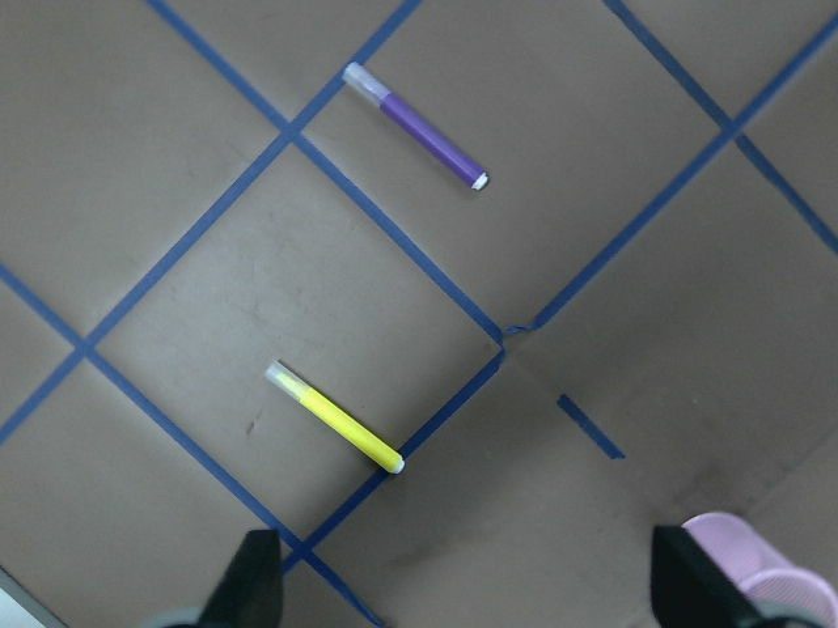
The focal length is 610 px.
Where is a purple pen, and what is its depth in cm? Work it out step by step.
Location: (359, 79)
Opposite edges: (346, 67), (485, 184)
Apparent size = sqrt((485 - 346)^2 + (184 - 67)^2) = 182 px
Physical size ≈ 13.5 cm
Depth = focal length * physical size / apparent size = 610 * 13.5 / 182 = 45.2 cm
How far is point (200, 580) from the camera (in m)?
0.499
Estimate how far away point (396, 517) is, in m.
0.495
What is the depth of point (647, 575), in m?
0.503
